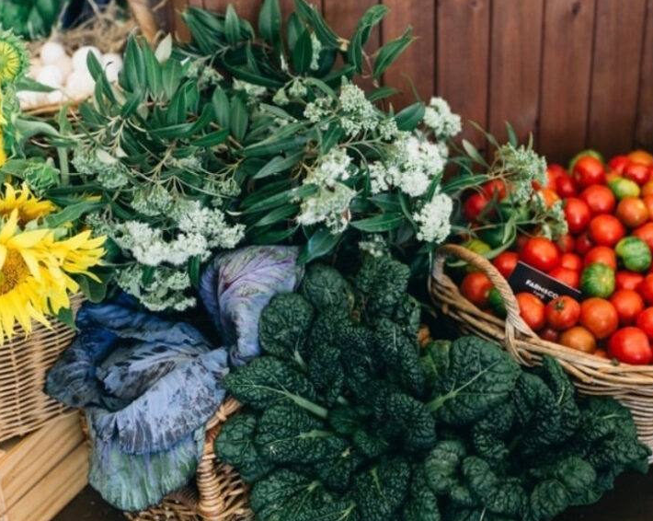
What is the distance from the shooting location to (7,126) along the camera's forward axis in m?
1.74

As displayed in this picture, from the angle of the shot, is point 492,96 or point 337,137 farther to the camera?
point 492,96

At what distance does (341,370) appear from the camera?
1886 mm

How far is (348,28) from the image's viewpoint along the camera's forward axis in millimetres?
2304

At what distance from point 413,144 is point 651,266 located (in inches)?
23.9

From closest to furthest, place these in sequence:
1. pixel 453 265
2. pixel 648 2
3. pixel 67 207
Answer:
pixel 67 207 → pixel 453 265 → pixel 648 2

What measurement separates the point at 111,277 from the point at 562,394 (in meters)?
0.88

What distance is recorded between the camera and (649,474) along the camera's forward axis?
7.28 ft

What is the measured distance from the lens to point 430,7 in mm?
2347

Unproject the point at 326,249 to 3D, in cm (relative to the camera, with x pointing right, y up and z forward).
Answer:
(0, 2, 196)

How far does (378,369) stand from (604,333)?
482mm

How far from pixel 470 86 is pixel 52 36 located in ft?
3.51

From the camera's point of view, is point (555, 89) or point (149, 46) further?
point (555, 89)

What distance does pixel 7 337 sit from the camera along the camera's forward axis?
6.10 feet

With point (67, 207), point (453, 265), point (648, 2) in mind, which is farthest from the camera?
point (648, 2)

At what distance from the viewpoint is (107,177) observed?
1799mm

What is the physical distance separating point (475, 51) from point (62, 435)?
129cm

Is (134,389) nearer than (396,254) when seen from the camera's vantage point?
Yes

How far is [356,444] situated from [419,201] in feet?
1.58

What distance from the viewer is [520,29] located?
8.05 feet

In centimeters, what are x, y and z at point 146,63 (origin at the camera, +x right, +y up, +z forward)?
(-33, 36, 188)

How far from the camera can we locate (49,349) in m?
1.97

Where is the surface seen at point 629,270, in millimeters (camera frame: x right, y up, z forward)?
(645, -20, 2173)
